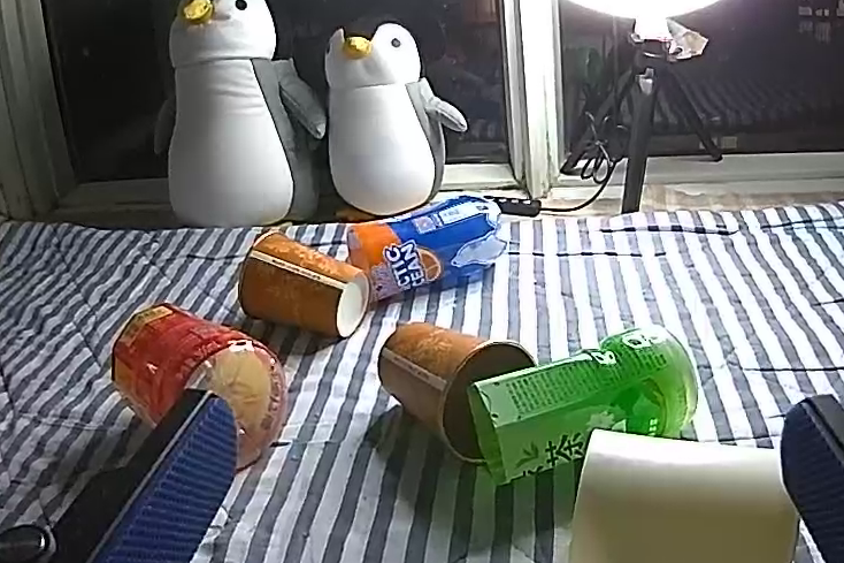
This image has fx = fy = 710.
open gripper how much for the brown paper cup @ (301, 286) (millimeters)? 61 mm
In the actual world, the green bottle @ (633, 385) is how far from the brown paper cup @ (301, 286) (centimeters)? 27.0 cm
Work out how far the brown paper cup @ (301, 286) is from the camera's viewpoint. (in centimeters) 52.4 cm
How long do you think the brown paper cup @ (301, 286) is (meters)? 0.104 m
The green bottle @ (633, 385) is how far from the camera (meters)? 0.381 m
